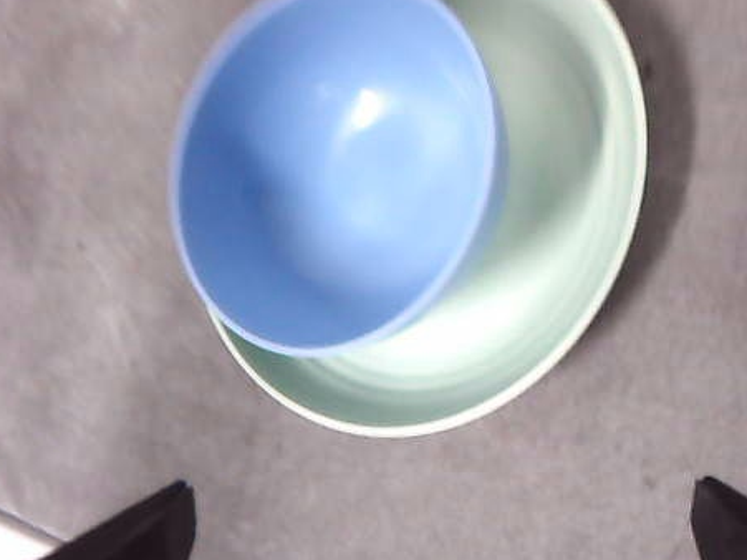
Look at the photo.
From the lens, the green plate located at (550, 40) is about 28.8 centimetres away.
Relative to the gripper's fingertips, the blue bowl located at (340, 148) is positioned 4.5 centimetres to the left, 2.6 centimetres up and 22.5 centimetres forward.
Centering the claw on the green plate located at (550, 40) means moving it 4.1 centimetres to the right and 7.0 centimetres up.
